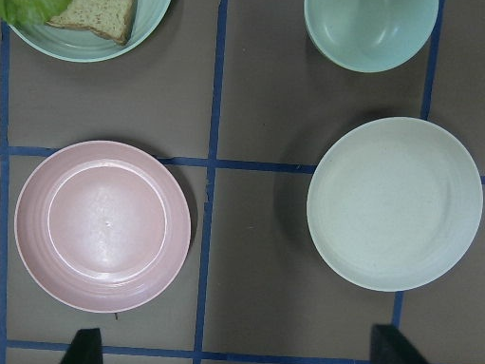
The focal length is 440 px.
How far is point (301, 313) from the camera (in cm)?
54.3
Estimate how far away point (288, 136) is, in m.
0.514
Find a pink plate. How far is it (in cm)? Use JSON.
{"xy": [102, 217], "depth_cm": 52.6}
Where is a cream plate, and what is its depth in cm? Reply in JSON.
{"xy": [396, 201], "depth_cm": 51.8}
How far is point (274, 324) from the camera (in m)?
0.546
